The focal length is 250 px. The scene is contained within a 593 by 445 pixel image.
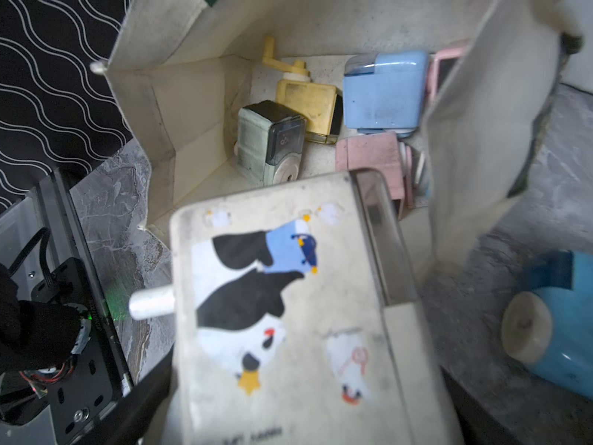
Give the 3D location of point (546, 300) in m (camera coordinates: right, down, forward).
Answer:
(0.176, 0.051, 0.172)

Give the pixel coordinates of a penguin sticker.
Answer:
[246,300]

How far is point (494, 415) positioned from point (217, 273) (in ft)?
0.818

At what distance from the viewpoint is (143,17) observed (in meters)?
0.125

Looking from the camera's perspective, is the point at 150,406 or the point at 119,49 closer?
the point at 150,406

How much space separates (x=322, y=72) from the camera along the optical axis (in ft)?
0.903

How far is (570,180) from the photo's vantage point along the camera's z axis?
0.244 meters

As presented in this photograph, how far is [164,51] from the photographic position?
14.8 cm

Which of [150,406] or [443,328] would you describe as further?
[443,328]

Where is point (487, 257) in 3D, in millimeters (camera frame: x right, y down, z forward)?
(184, 32, 236)

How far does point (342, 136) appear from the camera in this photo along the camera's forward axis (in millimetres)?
284

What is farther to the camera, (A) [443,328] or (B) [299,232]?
(A) [443,328]

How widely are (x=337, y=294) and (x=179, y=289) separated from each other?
0.047 m

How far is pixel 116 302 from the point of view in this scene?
31.5cm

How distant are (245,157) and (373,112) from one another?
0.141 m

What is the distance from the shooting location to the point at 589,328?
0.512ft

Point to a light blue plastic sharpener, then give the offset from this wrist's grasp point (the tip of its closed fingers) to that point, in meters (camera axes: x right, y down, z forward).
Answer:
[385, 93], offset (0.081, -0.162, 0.134)

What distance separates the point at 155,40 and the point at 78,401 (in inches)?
13.17

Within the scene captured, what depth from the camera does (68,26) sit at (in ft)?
1.175
